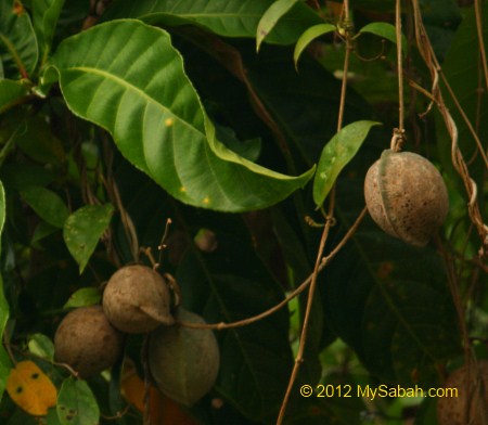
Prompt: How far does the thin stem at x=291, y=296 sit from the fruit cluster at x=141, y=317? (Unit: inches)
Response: 4.4

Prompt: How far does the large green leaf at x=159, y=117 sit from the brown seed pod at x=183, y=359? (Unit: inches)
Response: 7.3

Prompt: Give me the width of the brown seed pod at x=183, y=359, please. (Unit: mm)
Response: 54

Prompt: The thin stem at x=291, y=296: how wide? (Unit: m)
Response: 0.003

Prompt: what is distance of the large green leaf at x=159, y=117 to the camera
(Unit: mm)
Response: 1238

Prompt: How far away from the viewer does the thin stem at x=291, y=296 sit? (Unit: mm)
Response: 1227

